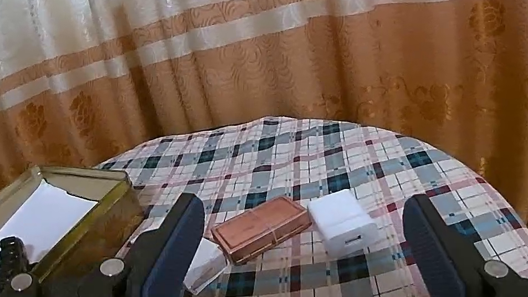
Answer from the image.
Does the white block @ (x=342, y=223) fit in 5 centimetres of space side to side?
yes
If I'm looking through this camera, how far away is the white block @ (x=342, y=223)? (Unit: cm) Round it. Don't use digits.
twenty-four centimetres
